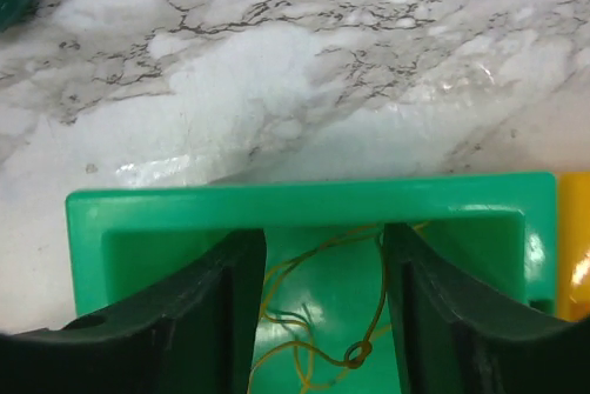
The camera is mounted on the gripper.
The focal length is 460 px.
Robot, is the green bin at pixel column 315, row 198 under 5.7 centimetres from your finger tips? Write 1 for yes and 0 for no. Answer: 1
